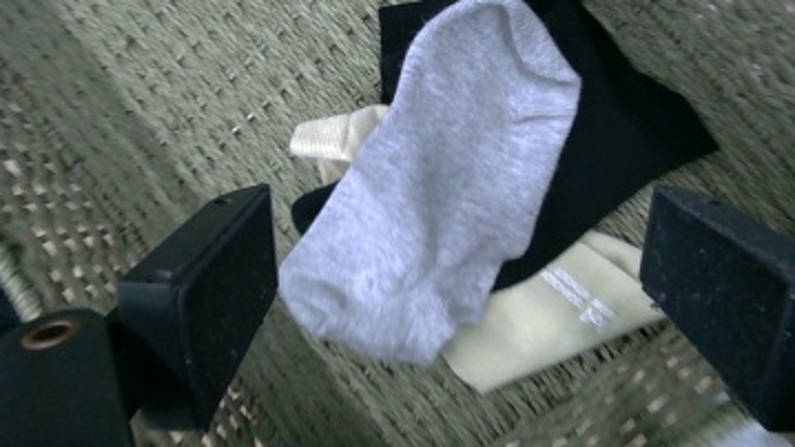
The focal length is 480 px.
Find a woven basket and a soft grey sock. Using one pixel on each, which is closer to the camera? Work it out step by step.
Woven basket: at (162, 34), depth ≈ 23.2 cm
Soft grey sock: at (426, 220), depth ≈ 15.4 cm
Depths: 15.4 < 23.2
Closer to the camera: soft grey sock
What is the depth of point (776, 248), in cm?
7.0
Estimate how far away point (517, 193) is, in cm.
17.1
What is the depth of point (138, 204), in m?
0.234
